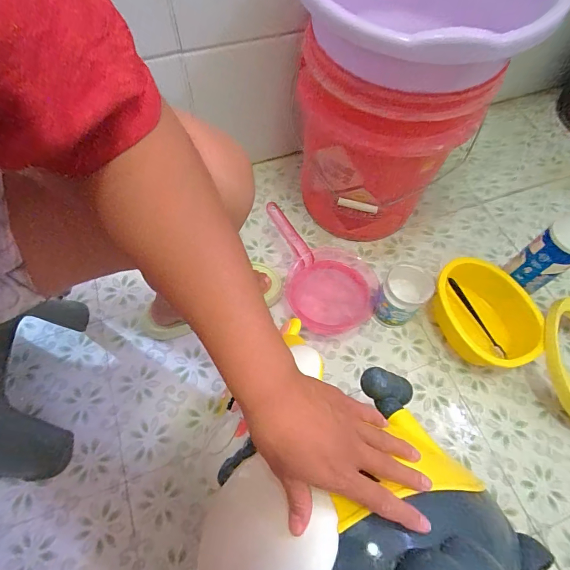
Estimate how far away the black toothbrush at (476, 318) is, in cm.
69.6
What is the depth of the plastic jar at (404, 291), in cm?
67.8
